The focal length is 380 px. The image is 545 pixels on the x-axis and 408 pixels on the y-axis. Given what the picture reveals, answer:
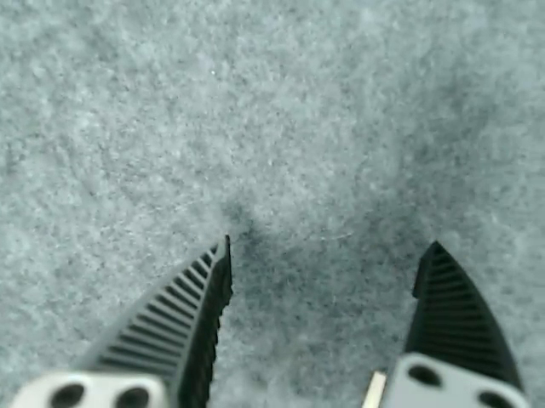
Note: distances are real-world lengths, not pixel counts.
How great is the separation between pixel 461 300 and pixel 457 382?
0.030m

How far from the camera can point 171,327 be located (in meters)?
0.088

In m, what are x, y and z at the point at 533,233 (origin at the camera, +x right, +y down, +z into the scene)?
(0.092, 0.010, 0.136)

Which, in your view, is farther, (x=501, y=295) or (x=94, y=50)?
(x=501, y=295)

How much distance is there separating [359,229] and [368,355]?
0.163 ft

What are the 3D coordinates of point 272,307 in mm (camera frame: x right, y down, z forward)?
(0, 36, 136)

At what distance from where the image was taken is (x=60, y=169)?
4.82 inches

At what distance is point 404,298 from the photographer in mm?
139

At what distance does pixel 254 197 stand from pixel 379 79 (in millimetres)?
54

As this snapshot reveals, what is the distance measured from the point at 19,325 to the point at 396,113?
14.6 centimetres

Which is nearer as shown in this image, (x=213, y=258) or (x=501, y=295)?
(x=213, y=258)

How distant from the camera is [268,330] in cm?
13.8

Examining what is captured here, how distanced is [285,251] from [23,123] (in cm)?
9.2

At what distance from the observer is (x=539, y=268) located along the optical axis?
0.139 meters

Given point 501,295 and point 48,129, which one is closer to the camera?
point 48,129

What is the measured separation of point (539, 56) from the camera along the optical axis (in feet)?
0.400

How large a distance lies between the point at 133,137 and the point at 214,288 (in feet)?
0.180

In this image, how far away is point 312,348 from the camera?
14.1 centimetres

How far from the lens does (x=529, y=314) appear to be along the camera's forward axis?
0.144 meters

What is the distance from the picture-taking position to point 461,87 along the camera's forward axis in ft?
0.403

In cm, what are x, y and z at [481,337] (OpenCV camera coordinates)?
(4.5, 2.9, 8.4)
